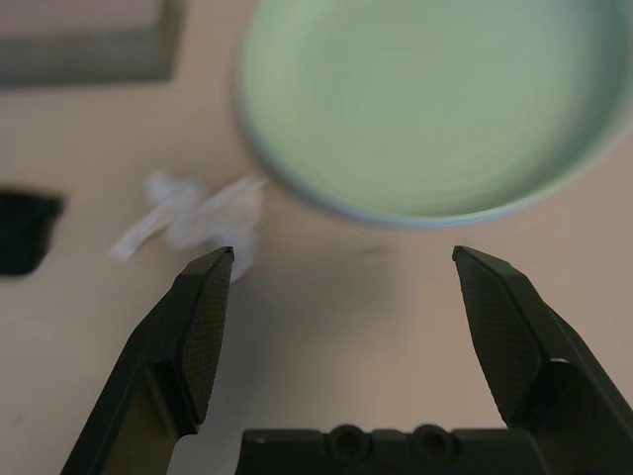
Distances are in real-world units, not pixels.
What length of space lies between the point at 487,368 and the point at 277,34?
0.211m

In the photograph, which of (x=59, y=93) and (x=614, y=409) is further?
(x=59, y=93)

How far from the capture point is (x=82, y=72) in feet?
0.820

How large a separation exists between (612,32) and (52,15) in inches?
12.86

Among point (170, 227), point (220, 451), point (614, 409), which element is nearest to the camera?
point (614, 409)

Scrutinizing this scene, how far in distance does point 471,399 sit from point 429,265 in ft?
0.211

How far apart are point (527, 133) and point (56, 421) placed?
29.1 cm

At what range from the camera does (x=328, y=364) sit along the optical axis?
192 millimetres

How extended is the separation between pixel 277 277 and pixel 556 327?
0.143 metres

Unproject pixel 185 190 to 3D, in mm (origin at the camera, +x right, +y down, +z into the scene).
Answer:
(-74, -28, 231)

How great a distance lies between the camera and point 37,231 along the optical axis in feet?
0.755

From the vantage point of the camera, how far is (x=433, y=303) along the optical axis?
192 millimetres

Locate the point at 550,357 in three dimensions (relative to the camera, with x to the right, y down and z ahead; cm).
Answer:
(4.7, 2.4, 7.6)

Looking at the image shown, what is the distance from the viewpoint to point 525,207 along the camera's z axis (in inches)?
7.71

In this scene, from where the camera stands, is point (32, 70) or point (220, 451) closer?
point (220, 451)

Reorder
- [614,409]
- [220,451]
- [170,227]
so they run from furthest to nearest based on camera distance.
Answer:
[170,227] → [220,451] → [614,409]

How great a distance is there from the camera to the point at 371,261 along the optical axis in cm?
20.2

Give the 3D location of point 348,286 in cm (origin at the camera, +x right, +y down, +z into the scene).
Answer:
(2.0, 2.5, 20.1)

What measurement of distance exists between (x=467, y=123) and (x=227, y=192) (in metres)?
0.137

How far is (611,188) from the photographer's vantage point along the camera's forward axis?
0.192 metres

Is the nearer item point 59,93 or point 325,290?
point 325,290

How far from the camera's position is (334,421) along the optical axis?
185mm

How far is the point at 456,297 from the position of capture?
191 millimetres
